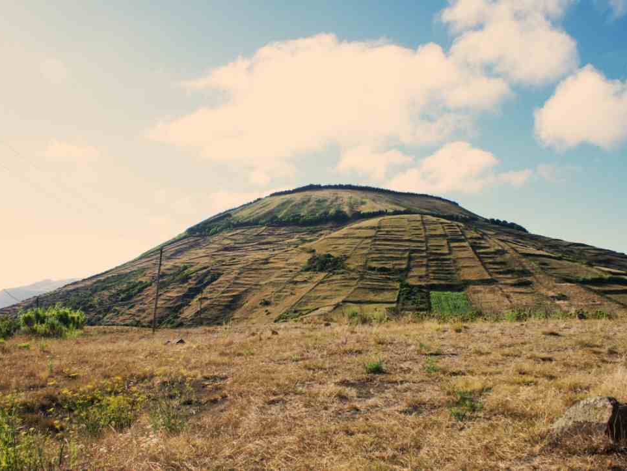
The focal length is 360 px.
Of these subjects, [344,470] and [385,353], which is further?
[385,353]

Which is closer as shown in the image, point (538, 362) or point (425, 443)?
point (425, 443)

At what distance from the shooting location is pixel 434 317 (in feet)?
83.4

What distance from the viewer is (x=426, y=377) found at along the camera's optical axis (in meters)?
10.5

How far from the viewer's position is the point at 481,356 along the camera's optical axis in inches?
500

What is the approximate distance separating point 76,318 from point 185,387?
36.8 meters

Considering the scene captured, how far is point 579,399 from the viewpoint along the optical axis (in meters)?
7.59

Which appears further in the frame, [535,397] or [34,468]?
[535,397]

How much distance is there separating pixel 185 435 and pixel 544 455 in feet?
20.5

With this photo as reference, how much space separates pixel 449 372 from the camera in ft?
35.7

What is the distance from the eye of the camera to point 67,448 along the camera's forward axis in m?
6.84

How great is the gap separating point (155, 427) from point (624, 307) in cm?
9472

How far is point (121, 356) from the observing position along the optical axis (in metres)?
15.4

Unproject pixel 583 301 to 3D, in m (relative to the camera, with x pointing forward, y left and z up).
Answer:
(75.51, -56.75, -14.11)

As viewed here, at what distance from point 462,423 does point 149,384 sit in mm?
9335

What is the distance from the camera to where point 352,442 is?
254 inches

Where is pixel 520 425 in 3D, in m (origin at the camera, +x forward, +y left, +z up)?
(6.58, -3.79, -3.50)

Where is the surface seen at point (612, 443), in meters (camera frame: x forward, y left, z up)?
(5.27, -4.38, -3.05)

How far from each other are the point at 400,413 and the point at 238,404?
4000 millimetres

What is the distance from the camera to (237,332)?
24.3m

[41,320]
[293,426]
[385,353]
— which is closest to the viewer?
[293,426]

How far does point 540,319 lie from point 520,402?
16130 millimetres

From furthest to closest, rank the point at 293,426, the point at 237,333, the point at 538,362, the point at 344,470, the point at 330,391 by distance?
the point at 237,333 → the point at 538,362 → the point at 330,391 → the point at 293,426 → the point at 344,470
